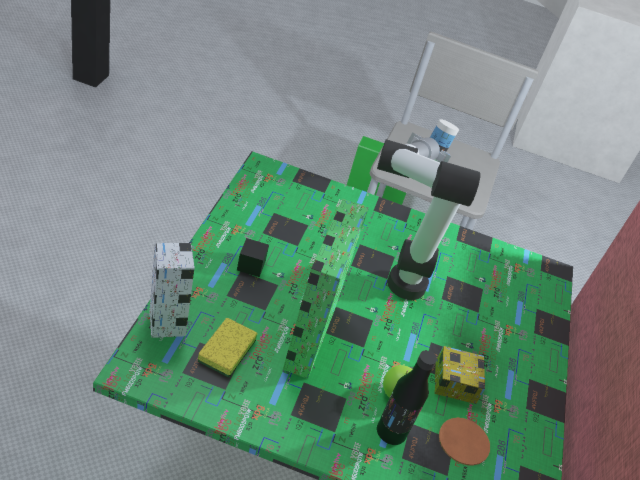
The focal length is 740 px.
Q1. Please tell me the depth of the block seen at (252, 257) as seen from the camera. (in m) Roughly is fine.
A1. About 1.6 meters.

Q2. How much distance separates the camera from the bottle seen at (406, 401)? (in m) Roughly is fine.
A2. About 1.3 meters.

Q3. how far the bottle seen at (406, 401) from the block seen at (252, 257)
(in m) Roughly is fine.
A3. About 0.5 meters.

Q4. Tell me the distance from the camera to the box seen at (459, 375). (in m) Roughly is fine.
A4. About 1.5 meters.

